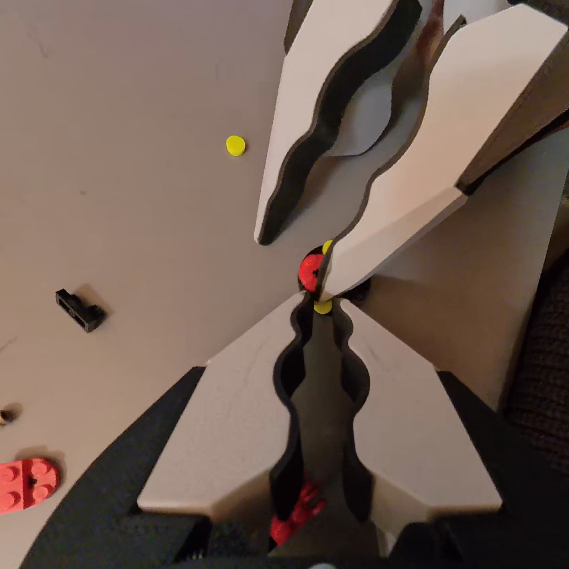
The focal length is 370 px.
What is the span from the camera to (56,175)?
166 mm

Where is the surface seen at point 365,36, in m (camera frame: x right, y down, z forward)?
(0.025, -0.071, 0.118)

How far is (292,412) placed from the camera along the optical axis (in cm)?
8.0

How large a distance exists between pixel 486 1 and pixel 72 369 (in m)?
0.18

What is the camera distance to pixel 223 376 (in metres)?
0.09

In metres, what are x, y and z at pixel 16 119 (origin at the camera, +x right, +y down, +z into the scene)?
(-0.103, -0.062, 0.171)

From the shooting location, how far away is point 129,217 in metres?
0.16

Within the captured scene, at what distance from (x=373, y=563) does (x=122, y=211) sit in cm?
15.5

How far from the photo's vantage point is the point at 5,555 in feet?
0.41

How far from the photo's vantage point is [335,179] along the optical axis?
0.18 m

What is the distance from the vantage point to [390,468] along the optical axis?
64 millimetres

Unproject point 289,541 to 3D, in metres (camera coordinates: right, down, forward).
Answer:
(0.002, 0.101, 0.131)

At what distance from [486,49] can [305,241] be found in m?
0.09

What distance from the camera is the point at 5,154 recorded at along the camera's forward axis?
166mm

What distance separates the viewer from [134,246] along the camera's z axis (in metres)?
0.16
